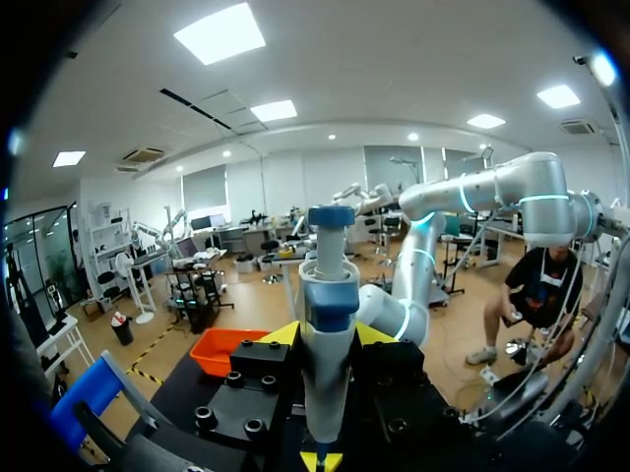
Question: Quick check: how far is pixel (279, 189) from pixel (267, 270)?
a. 14 ft b. 4 ft c. 7 ft d. 26 ft
Answer: c.

Question: Please report the distance between the lens and pixel (347, 184).
a. 85 ft b. 28 ft c. 16 ft d. 49 ft
Answer: c.

Question: what's the real distance pixel (153, 266) to pixel (206, 319)
a. 5 ft b. 22 ft c. 45 ft d. 11 ft
Answer: d.

